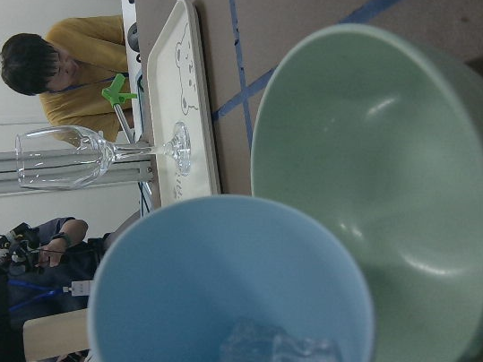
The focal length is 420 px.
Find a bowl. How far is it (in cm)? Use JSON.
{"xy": [210, 262], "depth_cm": 18.9}
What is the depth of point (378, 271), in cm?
20.5
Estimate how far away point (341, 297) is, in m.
0.159
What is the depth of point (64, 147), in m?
0.466
